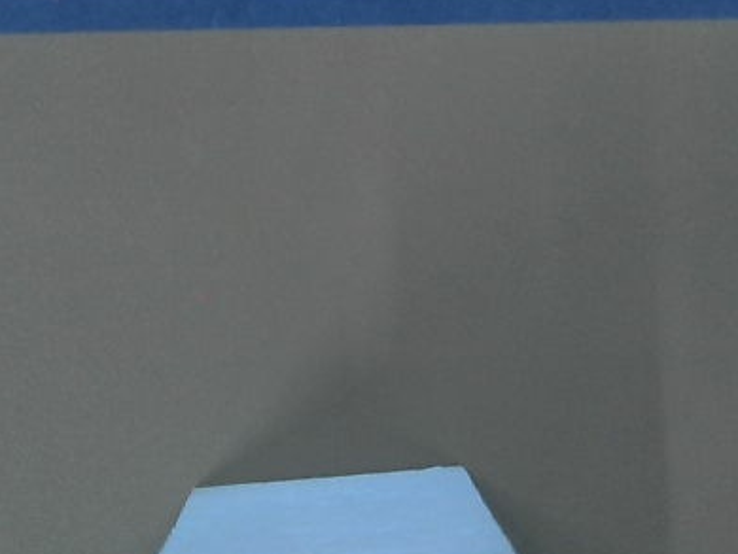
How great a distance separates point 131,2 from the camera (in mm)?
195

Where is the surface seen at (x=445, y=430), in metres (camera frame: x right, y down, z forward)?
(0.017, 0.035, 0.204)

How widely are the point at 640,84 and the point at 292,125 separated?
0.081 m

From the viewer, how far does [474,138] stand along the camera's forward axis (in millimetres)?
201

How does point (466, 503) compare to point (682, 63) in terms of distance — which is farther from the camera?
point (682, 63)

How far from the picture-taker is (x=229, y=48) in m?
0.197

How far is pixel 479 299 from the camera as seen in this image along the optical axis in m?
0.203

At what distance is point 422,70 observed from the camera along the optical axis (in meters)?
0.199

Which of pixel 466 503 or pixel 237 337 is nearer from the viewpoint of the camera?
pixel 466 503

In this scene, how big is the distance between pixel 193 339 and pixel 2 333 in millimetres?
43

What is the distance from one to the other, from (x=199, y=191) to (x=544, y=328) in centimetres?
8.5

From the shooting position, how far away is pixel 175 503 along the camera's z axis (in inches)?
7.94

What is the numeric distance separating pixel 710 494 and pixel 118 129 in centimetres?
16.0

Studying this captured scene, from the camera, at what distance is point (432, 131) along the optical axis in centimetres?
20.0

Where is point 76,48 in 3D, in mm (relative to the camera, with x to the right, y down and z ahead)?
(-66, -52, 195)

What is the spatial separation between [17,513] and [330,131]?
0.112m

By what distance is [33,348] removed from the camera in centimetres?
19.8

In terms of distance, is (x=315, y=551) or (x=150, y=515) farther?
(x=150, y=515)

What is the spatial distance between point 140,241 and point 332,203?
4.4 centimetres

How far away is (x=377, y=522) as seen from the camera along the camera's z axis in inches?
6.74

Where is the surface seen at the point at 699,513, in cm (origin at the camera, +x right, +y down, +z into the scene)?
(7.6, 5.4, 20.8)
